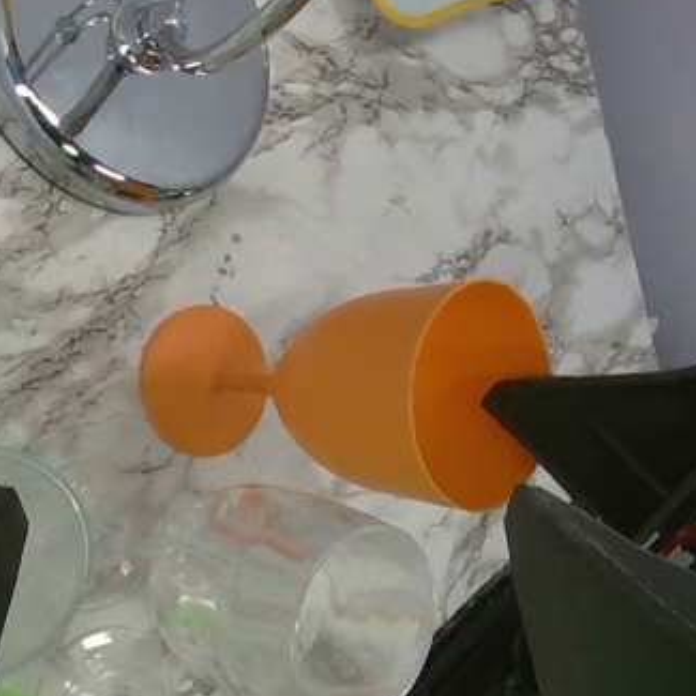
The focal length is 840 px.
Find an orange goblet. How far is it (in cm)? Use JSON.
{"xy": [377, 388], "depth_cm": 27.7}
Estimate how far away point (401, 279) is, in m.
0.508
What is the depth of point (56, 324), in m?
0.368
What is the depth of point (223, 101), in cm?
40.0
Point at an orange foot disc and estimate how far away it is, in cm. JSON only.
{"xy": [202, 354], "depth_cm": 41.3}
